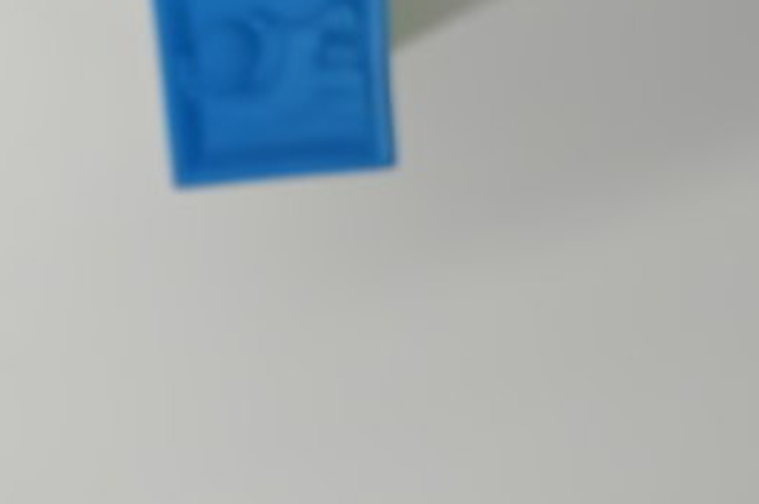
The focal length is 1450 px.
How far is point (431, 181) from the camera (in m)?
0.448
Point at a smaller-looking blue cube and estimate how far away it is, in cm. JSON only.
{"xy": [273, 15], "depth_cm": 33.4}
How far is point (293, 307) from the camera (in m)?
0.461
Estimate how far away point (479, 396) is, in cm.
47.0
